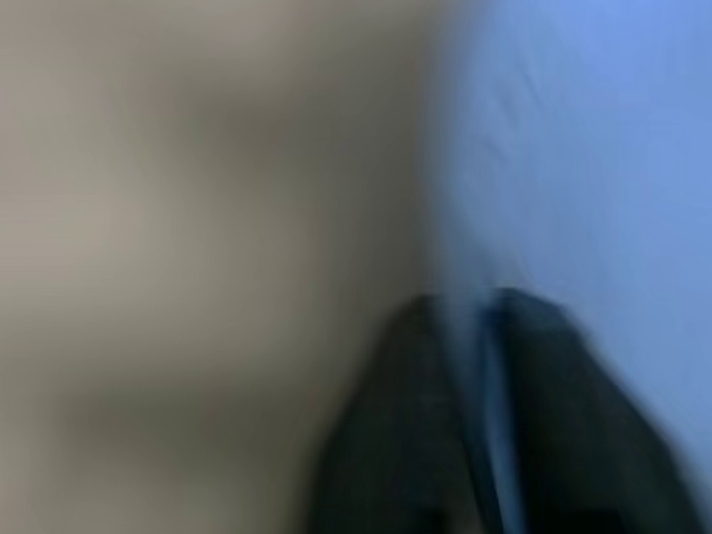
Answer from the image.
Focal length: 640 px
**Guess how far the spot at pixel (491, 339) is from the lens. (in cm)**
8.2 centimeters

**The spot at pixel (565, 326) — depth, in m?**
0.081 meters

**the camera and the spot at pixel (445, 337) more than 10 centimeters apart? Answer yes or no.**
no

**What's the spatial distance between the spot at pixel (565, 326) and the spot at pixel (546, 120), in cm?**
4.5 centimeters

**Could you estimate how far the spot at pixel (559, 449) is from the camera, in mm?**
64 millimeters

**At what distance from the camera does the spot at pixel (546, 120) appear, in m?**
0.110 meters

